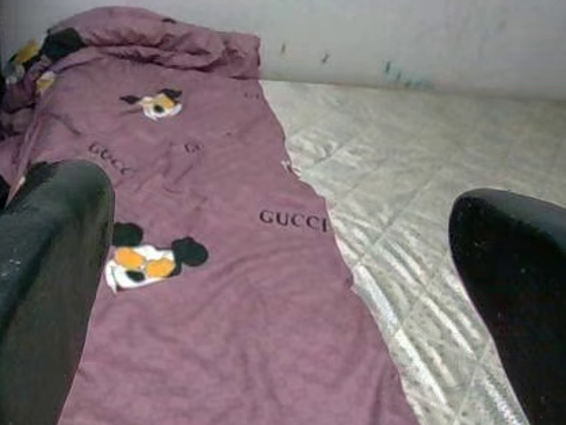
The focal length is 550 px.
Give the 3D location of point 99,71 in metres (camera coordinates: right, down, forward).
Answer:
(-0.391, -0.301, 1.132)

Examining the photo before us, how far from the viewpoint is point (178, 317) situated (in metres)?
0.628

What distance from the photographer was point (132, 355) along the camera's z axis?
0.570m

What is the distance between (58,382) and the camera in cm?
7.7

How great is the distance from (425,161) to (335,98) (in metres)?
0.338

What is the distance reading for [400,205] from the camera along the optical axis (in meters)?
0.967

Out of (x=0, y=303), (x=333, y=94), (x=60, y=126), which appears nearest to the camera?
(x=0, y=303)

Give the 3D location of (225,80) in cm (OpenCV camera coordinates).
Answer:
(-13.1, -29.8, 121.8)

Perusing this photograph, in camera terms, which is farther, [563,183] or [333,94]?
[333,94]

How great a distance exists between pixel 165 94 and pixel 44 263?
1.086 m

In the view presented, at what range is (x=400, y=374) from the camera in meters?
0.645

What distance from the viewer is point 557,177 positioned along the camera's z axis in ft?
3.938

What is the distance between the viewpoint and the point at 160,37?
3.934 ft

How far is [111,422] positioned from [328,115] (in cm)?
90.2

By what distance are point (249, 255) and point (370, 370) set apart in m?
0.222

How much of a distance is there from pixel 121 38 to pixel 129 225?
0.604 metres

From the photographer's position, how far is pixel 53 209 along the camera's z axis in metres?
0.076

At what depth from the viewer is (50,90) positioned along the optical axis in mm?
1086

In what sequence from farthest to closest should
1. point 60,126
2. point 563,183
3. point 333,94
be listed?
1. point 333,94
2. point 563,183
3. point 60,126

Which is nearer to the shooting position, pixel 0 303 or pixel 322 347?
pixel 0 303

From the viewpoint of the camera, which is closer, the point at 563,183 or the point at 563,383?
the point at 563,383

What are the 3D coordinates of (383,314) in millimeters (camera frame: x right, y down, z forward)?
(127, 128, 721)

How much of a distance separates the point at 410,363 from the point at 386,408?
10.6 cm
